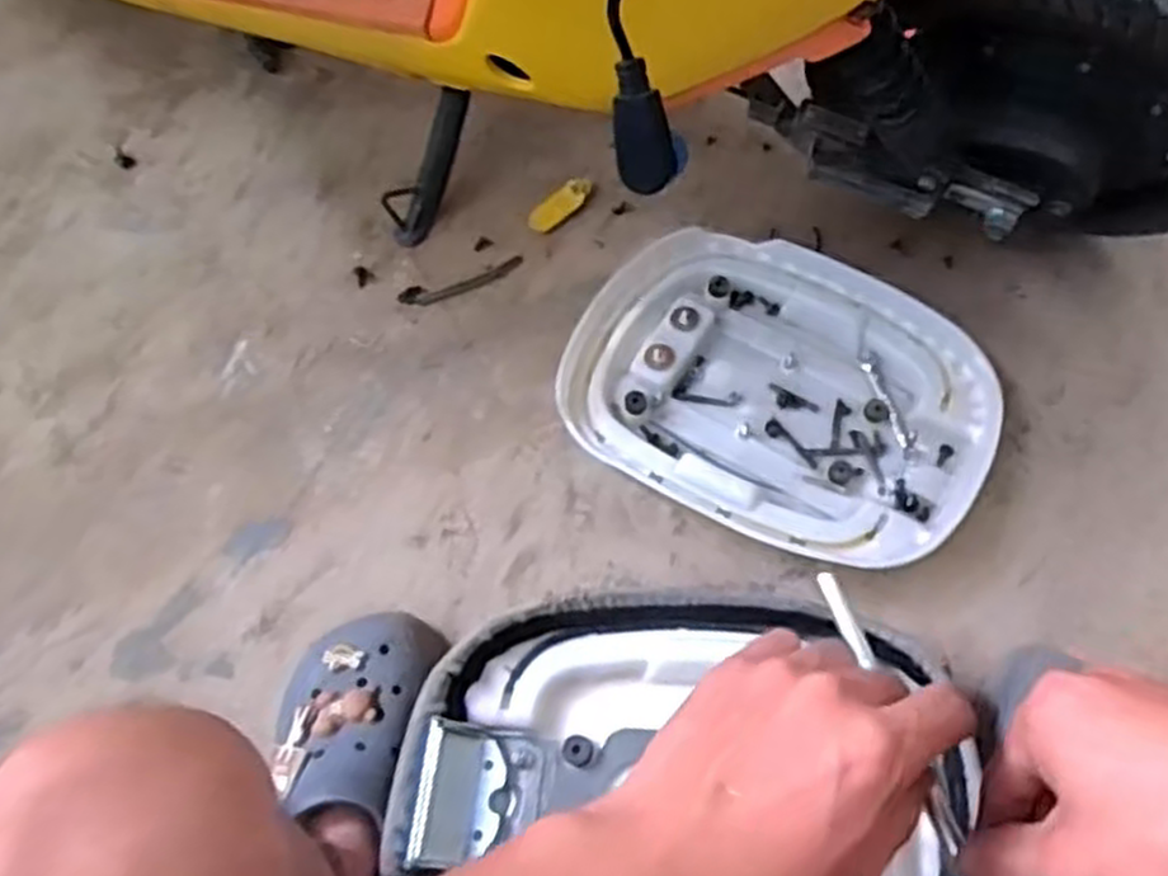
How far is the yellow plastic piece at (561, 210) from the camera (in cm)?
99.7
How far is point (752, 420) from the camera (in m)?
0.841
